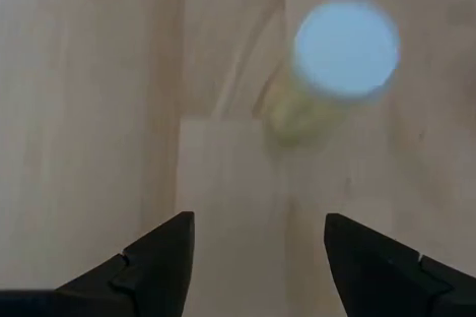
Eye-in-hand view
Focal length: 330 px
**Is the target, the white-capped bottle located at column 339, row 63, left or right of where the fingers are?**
Relative to the end effector, the white-capped bottle located at column 339, row 63 falls on the right.

